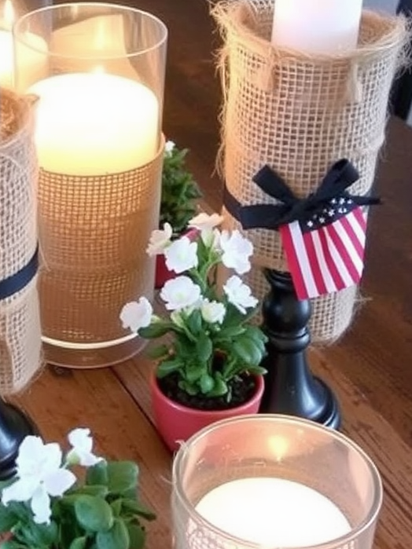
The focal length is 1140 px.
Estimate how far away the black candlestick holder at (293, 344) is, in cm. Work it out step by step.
Endpoints: (288, 274), (285, 415)
Real size ≈ 8.6 cm
Size in pixels = sqrt((288 - 285)^2 + (415 - 274)^2) = 141 px
Distance from the camera = focal length * real size / size in pixels = 1140 * 8.6 / 141 = 69.5 cm
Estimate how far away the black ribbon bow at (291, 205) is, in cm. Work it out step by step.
Endpoints: (227, 209), (376, 197)
Real size ≈ 8.3 cm
Size in pixels = sqrt((376 - 227)^2 + (209 - 197)^2) = 149 px
Distance from the camera = focal length * real size / size in pixels = 1140 * 8.3 / 149 = 63.5 cm
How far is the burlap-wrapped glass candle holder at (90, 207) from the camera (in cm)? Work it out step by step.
Endpoints: (90, 3), (90, 367)
Real size ≈ 23.4 cm
Size in pixels = 367 - 3 = 364 px
Distance from the camera = focal length * real size / size in pixels = 1140 * 23.4 / 364 = 73.3 cm
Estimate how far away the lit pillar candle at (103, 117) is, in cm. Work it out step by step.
Endpoints: (35, 125), (160, 125)
Real size ≈ 8.0 cm
Size in pixels = 160 - 35 = 125 px
Distance from the camera = focal length * real size / size in pixels = 1140 * 8.0 / 125 = 73.0 cm
